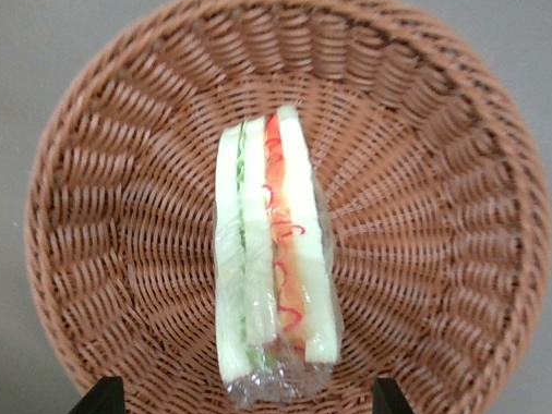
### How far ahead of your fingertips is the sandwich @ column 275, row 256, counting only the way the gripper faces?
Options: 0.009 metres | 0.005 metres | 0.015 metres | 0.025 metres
0.025 metres

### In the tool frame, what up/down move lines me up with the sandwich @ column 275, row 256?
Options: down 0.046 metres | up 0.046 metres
up 0.046 metres

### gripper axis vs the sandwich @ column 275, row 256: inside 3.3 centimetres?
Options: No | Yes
No

